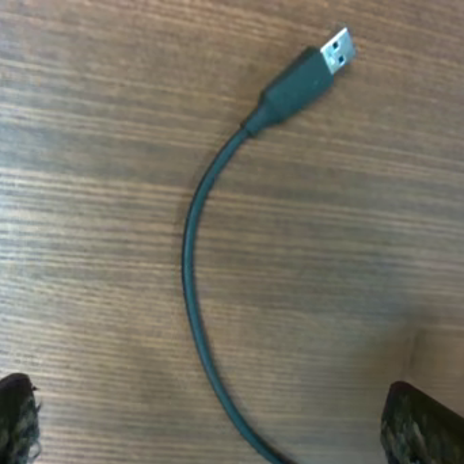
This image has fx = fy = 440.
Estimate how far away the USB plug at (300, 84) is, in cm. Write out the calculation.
True size ≈ 1.6 cm
Edges: (286, 69), (315, 99)
Size in pixels = sqrt((315 - 286)^2 + (99 - 69)^2) = 42 px
Depth = focal length * true size / size in pixels = 440 * 1.6 / 42 = 16.8 cm
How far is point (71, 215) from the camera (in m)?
0.15
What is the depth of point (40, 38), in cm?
14.7
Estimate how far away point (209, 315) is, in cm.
16.3
